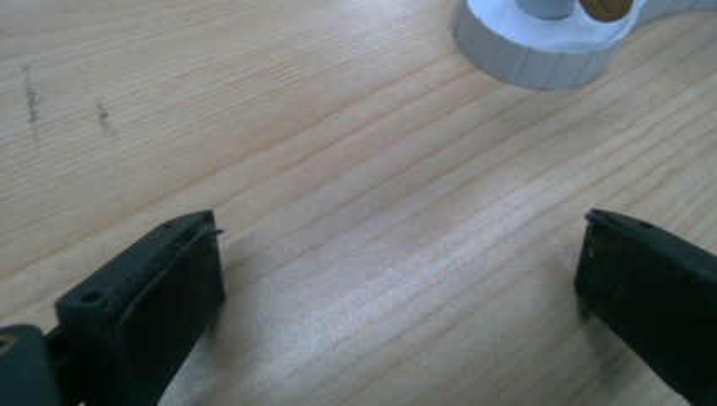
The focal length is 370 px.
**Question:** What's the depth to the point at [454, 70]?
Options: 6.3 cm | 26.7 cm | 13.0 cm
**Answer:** 13.0 cm

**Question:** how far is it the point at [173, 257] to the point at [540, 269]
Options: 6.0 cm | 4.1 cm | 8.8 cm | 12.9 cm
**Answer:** 8.8 cm

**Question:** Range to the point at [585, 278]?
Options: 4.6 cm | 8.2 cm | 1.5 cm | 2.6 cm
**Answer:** 8.2 cm

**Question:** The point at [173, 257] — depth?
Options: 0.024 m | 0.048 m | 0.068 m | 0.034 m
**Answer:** 0.068 m

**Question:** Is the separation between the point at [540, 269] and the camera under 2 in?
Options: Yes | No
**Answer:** No

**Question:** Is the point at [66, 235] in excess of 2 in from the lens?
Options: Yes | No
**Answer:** Yes

